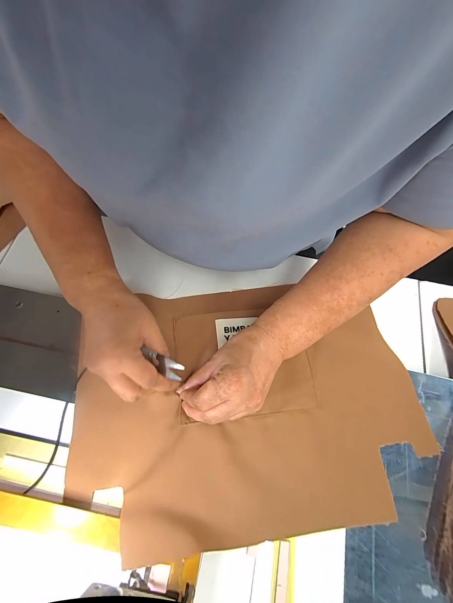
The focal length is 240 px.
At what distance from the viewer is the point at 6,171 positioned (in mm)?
236

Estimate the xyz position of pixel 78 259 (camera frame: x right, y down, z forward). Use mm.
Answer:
(-151, -43, 248)

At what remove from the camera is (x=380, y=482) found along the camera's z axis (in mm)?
269

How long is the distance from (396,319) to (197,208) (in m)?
0.384

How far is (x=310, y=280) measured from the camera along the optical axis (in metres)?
0.275

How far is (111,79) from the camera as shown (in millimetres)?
136

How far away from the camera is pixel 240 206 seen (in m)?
0.165

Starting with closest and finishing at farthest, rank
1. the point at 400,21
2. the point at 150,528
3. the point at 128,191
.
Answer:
the point at 400,21 < the point at 128,191 < the point at 150,528

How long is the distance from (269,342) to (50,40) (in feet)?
0.867

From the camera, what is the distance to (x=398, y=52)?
0.110 m

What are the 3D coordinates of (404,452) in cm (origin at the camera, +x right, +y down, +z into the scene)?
(20.3, 17.2, 27.8)

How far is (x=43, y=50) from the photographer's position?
5.03 inches

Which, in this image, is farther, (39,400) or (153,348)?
(39,400)

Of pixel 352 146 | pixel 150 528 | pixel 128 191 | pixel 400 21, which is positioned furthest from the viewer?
pixel 150 528

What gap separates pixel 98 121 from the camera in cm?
14.6

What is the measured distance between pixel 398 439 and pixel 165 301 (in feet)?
1.094

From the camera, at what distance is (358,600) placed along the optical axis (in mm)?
236

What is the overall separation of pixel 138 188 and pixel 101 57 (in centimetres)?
6.6

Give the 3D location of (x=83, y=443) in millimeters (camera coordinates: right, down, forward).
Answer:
(-157, 157, 269)

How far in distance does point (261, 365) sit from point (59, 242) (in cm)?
23.9

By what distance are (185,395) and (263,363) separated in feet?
0.298

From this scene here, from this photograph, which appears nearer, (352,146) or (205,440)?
(352,146)

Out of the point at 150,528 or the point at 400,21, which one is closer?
the point at 400,21
